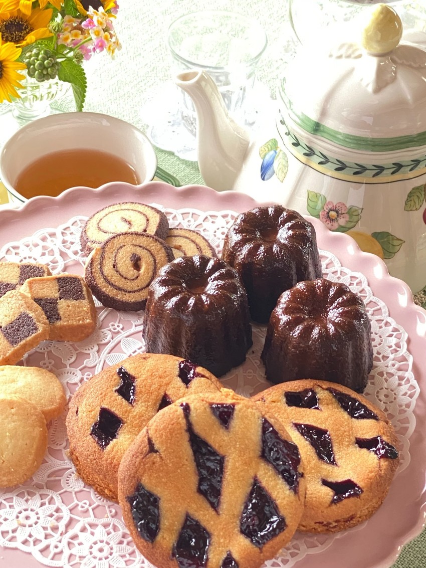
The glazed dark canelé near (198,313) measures 6.0cm across.
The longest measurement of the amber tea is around 7.3cm.
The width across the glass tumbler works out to 8.8cm.
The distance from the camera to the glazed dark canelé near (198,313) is 51.4cm.
